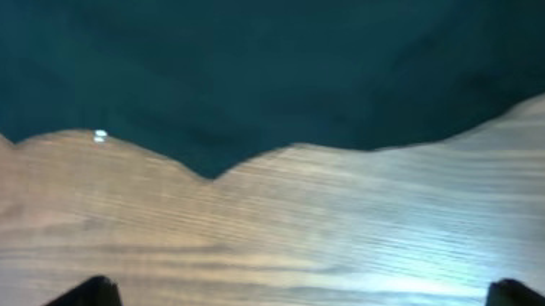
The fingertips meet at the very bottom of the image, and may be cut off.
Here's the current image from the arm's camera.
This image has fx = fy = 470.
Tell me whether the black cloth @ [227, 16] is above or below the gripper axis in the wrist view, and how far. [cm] Shift 2.4 centimeters up to line up.
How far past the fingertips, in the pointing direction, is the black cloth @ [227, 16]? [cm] Close to 17.3 centimeters.
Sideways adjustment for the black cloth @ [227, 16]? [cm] 4.0 centimeters left to line up with the black cloth @ [227, 16].
